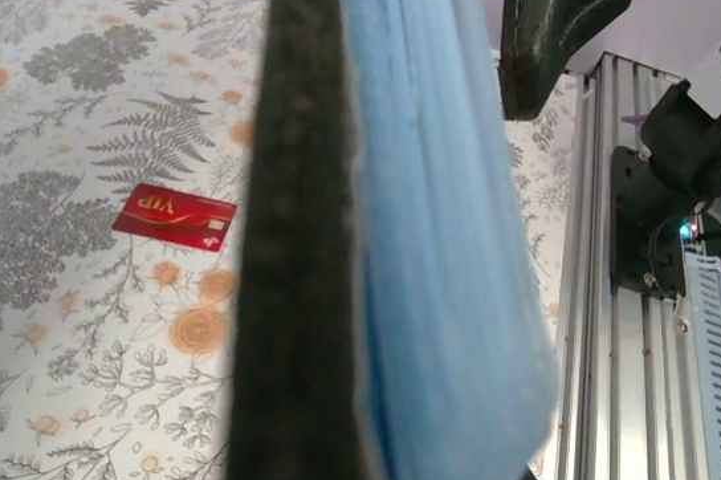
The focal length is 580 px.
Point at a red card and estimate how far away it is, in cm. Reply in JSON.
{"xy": [171, 216], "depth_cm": 46.7}
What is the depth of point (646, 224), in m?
0.562
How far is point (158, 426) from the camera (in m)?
0.364
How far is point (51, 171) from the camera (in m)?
0.470
